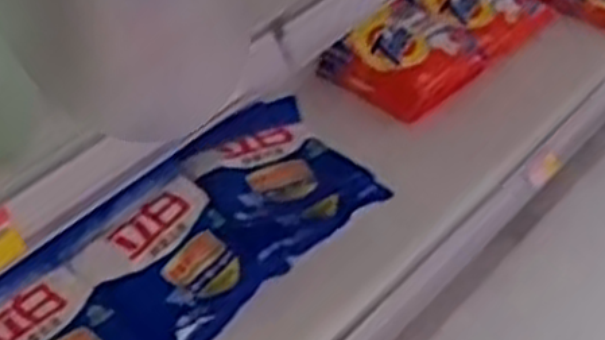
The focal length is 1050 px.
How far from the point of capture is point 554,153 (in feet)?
5.256

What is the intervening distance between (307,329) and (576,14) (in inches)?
30.24

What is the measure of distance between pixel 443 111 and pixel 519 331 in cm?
34.9

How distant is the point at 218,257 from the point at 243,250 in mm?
35

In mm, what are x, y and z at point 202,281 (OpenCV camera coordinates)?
(-122, 136, 1271)

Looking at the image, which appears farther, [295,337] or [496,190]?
[496,190]

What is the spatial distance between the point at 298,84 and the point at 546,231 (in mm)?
435

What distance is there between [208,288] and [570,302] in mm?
692

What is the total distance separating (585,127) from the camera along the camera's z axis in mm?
1641

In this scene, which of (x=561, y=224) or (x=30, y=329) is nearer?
(x=30, y=329)

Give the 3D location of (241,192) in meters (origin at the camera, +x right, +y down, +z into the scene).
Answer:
(-0.078, 0.029, 1.351)

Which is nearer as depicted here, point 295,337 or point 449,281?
point 295,337

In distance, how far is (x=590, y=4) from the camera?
5.808 ft

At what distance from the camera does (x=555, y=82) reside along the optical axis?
1643mm

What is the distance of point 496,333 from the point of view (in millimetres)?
1566

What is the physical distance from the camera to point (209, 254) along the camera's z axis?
4.249ft

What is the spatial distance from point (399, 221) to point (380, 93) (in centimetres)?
22.2

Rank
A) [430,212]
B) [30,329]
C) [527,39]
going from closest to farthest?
[30,329], [430,212], [527,39]

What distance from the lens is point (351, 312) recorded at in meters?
1.389

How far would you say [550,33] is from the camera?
5.600ft

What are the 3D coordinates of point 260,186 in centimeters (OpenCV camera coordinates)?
(-5.4, 2.2, 136.3)

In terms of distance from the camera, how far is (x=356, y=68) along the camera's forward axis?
157.3cm

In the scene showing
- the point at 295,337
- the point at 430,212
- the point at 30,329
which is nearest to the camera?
the point at 30,329
